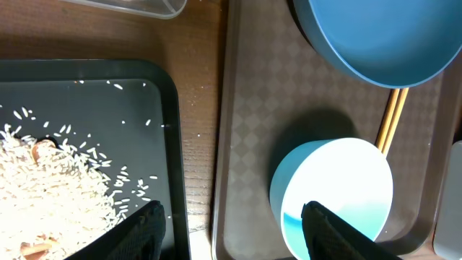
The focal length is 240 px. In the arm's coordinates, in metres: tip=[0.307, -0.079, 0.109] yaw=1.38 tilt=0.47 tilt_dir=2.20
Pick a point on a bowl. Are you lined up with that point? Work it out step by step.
Bowl: at (334, 172)
Where the gripper would land: (187, 153)
Error right in the image ≈ 0.151 m
Error up in the image ≈ -0.027 m
Image right, in the arm's axes = (cos(yaw), sin(yaw)) = (cos(1.38), sin(1.38)) = (0.190, 0.982)
Image up, in the arm's axes = (-sin(yaw), cos(yaw)) = (-0.982, 0.190)
Move = error right * image right + error up * image up = 0.151 * (0.190, 0.982) + (-0.027) * (-0.982, 0.190) = (0.055, 0.143) m
New position = tip + move = (0.307, -0.079) + (0.055, 0.143) = (0.362, 0.064) m
Distance to move = sqrt(0.055^2 + 0.143^2) = 0.153 m
Lined up (within 0.02 m)? 0.153 >= 0.02, so no
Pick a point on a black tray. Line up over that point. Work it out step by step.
Black tray: at (42, 87)
Where the gripper would land: (187, 153)
Error right in the image ≈ -0.102 m
Error up in the image ≈ 0.056 m
Image right, in the arm's axes = (cos(yaw), sin(yaw)) = (cos(1.38), sin(1.38)) = (0.190, 0.982)
Image up, in the arm's axes = (-sin(yaw), cos(yaw)) = (-0.982, 0.190)
Move = error right * image right + error up * image up = -0.102 * (0.190, 0.982) + 0.056 * (-0.982, 0.190) = (-0.074, -0.090) m
New position = tip + move = (0.307, -0.079) + (-0.074, -0.090) = (0.233, -0.169) m
Distance to move = sqrt((-0.074)^2 + (-0.090)^2) = 0.117 m
Lined up to begin with (within 0.02 m)? 0.117 >= 0.02, so no
